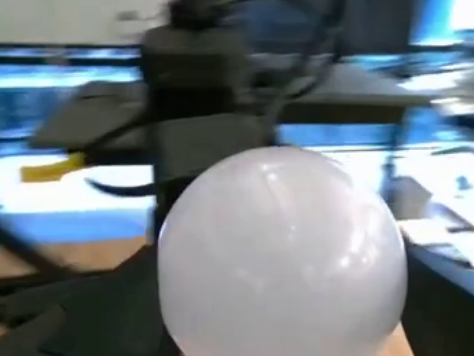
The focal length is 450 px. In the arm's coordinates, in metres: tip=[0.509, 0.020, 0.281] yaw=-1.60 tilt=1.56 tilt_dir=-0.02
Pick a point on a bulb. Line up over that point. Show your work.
Bulb: pixel (283, 275)
Where the gripper would land: (285, 263)
Offset right in the picture ~ -0.002 m
Offset up in the picture ~ -0.019 m
Picture right, in the arm's axes = (cos(yaw), sin(yaw)) = (cos(-1.60), sin(-1.60)) = (-0.029, -1.000)
Picture up, in the arm's axes = (-sin(yaw), cos(yaw)) = (1.000, -0.029)
Move = offset right * picture right + offset up * picture up = -0.002 * (-0.029, -1.000) + (-0.019) * (1.000, -0.029) = (-0.019, 0.003) m
New position = tip + move = (0.509, 0.020) + (-0.019, 0.003) = (0.490, 0.023) m
Distance to move = sqrt((-0.019)**2 + 0.003**2) = 0.019 m
Already lined up (within 0.02 m)? 0.019 < 0.02, so yes
